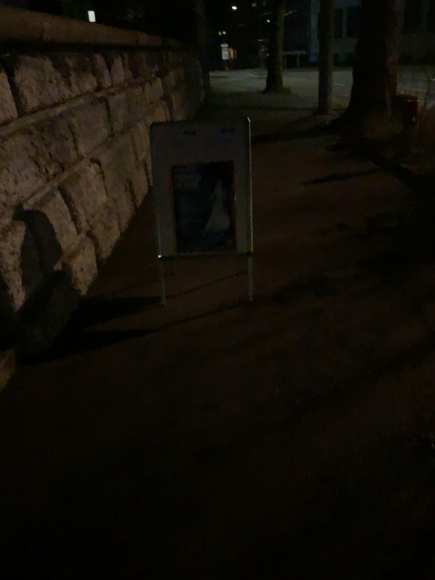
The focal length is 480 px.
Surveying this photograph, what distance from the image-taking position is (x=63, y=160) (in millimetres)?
3381

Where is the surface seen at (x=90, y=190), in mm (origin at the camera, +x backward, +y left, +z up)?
(-3949, 1028, 762)

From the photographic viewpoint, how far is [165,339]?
9.54ft

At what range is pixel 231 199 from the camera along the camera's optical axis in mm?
3154

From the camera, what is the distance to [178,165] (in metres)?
3.15

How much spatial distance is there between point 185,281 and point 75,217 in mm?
936

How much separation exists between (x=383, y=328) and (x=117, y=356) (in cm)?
156

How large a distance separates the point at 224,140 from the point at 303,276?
1187 millimetres

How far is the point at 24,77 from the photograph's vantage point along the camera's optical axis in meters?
2.97

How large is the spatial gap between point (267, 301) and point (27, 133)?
1.84m

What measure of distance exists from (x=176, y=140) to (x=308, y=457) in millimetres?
2127

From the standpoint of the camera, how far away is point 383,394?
7.46 ft

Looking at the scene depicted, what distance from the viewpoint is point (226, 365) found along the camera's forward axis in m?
2.61

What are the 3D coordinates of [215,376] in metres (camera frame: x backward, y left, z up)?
(-2.51, 0.01, -0.48)

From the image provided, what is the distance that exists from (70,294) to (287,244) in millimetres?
1986

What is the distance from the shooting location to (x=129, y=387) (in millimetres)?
2457

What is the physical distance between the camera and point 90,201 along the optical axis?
12.9 feet

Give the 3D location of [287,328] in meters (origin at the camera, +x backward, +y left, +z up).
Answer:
(-2.95, -0.43, -0.27)
